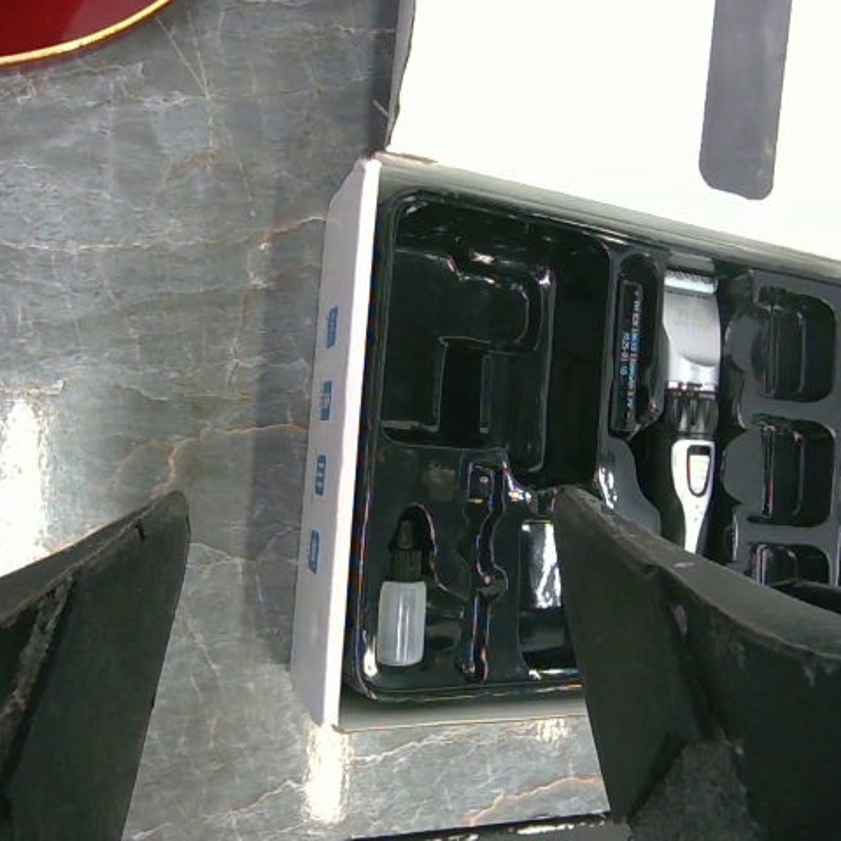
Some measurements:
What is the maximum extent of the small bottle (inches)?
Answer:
2.1
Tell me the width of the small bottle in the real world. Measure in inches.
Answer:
0.7
